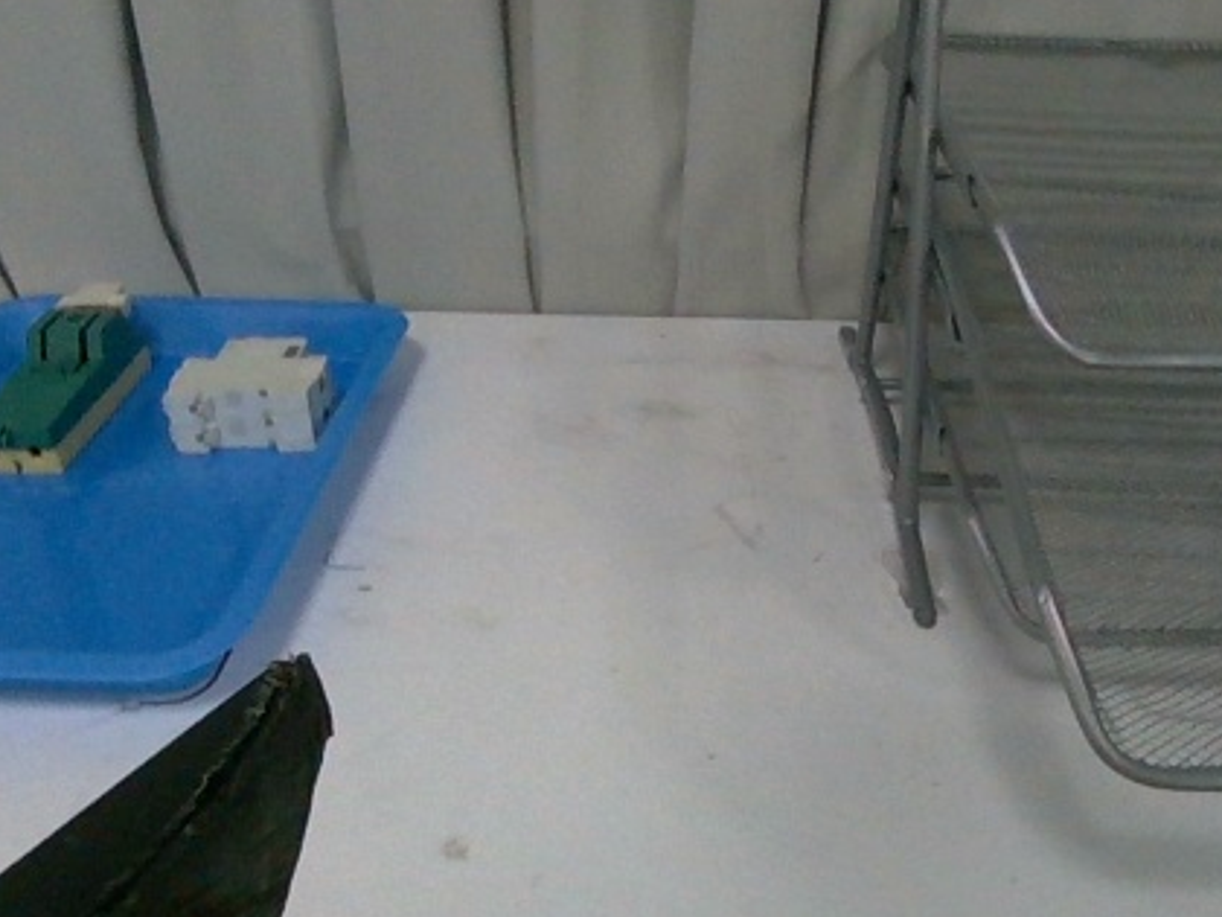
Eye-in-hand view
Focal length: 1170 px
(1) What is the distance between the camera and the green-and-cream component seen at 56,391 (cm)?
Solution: It's about 60.5 centimeters away.
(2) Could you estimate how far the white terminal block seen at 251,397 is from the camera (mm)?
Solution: The camera is 593 millimeters from the white terminal block seen at 251,397.
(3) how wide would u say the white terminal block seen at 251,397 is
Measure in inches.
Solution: Something like 3.2 inches.
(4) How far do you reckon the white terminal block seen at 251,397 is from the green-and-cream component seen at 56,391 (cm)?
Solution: Around 10.8 centimeters.
